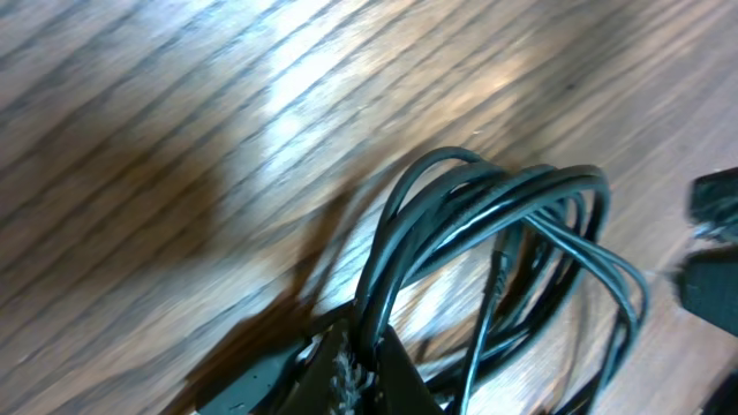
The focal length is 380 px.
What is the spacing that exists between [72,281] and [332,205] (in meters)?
0.070

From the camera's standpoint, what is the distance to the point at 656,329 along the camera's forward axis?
0.799ft

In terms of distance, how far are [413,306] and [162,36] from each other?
116 millimetres

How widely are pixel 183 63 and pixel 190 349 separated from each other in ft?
0.261

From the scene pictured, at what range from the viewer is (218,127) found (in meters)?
0.097

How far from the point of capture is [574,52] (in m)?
0.146

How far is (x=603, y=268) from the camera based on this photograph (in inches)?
6.49

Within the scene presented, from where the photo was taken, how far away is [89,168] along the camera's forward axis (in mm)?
87

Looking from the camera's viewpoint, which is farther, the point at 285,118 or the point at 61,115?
the point at 285,118

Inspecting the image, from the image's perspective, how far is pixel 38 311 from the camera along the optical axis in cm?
9.0

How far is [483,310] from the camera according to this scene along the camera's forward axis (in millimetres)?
149

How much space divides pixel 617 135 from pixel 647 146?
2.7cm

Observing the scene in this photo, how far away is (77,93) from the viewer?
0.083 metres

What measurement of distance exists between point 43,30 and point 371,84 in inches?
3.05

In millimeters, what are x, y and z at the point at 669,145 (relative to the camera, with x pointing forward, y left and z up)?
(193, -156, 33)

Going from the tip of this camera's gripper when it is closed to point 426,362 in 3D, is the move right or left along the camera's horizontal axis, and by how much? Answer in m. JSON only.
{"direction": "right", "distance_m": 0.024}

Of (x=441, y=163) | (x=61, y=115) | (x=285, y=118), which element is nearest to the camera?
(x=61, y=115)

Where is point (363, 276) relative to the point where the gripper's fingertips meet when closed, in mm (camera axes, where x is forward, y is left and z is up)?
(2, 1, 16)

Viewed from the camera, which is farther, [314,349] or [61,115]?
[314,349]

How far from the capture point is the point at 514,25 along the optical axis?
5.14 inches

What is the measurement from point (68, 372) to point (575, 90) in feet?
0.640

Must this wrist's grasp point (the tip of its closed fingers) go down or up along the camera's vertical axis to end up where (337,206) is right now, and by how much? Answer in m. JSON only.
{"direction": "up", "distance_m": 0.034}

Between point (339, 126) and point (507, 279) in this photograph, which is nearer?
point (339, 126)

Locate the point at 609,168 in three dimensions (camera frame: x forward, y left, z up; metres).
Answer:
(0.176, -0.113, 0.019)

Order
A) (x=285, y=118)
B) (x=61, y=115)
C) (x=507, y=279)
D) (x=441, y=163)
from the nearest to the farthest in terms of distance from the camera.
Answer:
1. (x=61, y=115)
2. (x=285, y=118)
3. (x=441, y=163)
4. (x=507, y=279)

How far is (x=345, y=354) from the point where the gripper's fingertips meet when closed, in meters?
0.022

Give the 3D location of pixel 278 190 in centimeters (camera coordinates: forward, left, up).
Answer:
(10.9, 2.7, 0.5)
